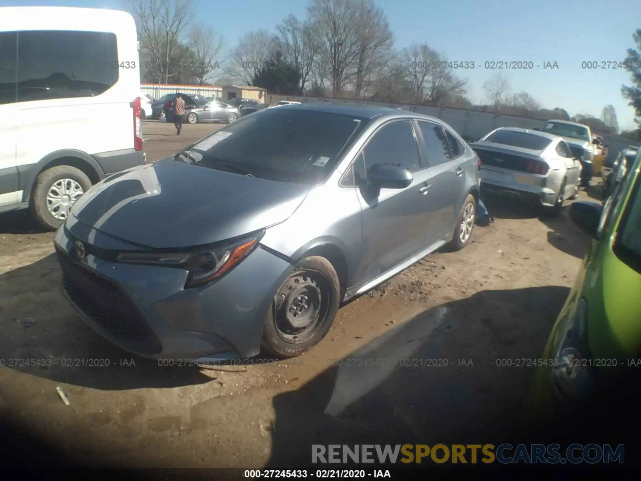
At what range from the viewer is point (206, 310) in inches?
108

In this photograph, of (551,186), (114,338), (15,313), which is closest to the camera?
(114,338)

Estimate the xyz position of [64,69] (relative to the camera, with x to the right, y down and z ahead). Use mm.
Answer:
(-2788, -1858, 5418)

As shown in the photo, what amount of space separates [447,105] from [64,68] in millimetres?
37020

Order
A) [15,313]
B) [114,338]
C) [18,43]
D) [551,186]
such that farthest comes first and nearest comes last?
[551,186]
[18,43]
[15,313]
[114,338]

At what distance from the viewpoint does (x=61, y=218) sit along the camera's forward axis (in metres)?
5.62

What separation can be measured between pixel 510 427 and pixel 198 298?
1.96 meters

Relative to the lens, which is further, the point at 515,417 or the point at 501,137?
the point at 501,137

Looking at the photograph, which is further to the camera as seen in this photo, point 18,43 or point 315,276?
point 18,43

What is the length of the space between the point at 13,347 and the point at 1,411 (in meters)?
0.67

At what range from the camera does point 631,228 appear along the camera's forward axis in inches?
105

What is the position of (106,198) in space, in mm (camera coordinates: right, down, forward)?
(-1425, -281, 3318)

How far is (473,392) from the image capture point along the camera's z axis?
10.6 ft

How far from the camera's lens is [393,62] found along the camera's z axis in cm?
5044

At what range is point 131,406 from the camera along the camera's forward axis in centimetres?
287

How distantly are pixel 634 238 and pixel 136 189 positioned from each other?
302cm

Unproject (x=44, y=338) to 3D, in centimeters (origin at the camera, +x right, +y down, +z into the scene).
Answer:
(-192, 68, 346)

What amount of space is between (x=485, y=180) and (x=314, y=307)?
222 inches

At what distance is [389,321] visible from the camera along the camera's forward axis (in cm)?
411

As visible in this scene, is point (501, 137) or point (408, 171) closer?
point (408, 171)

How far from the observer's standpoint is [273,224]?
301cm

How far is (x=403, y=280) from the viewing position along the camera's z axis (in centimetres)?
498

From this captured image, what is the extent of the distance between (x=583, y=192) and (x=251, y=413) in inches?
455
